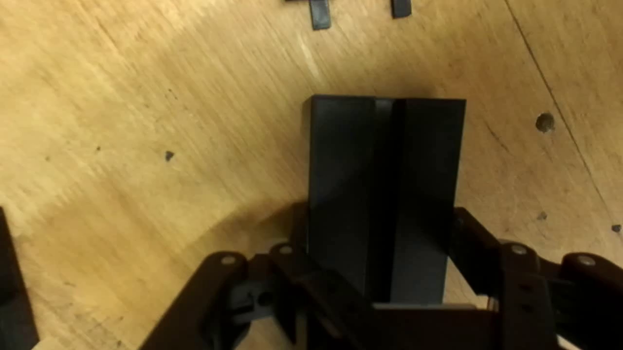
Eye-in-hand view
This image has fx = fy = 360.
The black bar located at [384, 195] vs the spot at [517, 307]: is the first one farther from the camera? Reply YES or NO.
YES.
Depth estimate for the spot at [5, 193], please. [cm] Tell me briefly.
Depth: 14.7 cm.
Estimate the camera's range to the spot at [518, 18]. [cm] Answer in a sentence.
Its depth is about 16.4 cm.
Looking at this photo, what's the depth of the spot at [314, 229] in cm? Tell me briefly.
Roughly 15.7 cm from the viewpoint.
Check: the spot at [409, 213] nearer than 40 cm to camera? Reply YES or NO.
YES.
